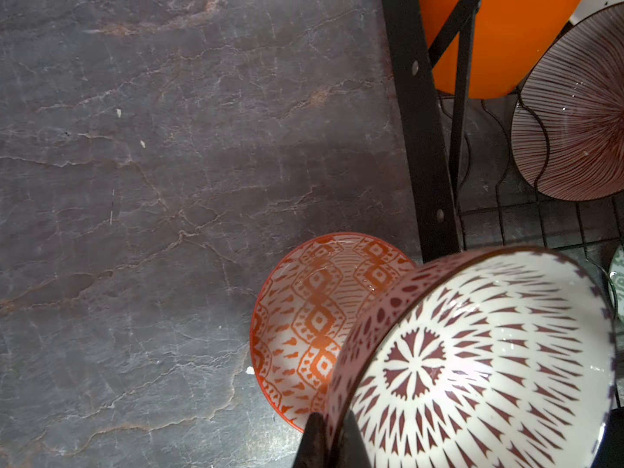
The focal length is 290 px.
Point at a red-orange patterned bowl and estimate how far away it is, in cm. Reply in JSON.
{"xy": [309, 318], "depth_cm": 18.9}
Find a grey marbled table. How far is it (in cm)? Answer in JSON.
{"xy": [96, 226], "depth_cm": 21.6}
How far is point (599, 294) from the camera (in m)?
0.098
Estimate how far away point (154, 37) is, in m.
0.234
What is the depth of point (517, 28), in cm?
18.2
